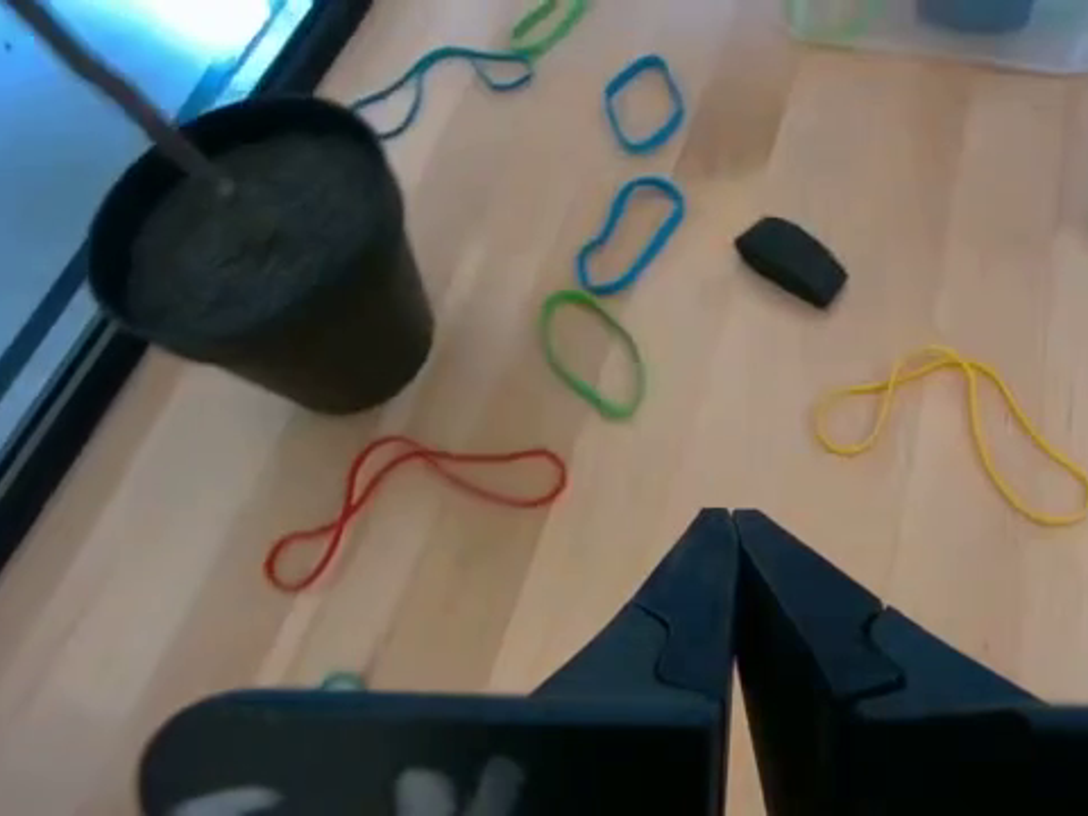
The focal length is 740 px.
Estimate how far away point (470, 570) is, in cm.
30.5
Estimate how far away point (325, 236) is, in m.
0.284
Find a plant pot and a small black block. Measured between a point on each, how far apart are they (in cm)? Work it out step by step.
Plant pot: at (261, 279), depth ≈ 27.8 cm
Small black block: at (780, 250), depth ≈ 33.6 cm
Offset in the image plane ≈ 21.0 cm
Depth offset = 33.6 − 27.8 = 5.8 cm
Straight-line distance = √(offset in the image plane² + depth offset²) = √(21.0² + 5.8²) = 21.8 cm
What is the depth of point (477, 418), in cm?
33.6
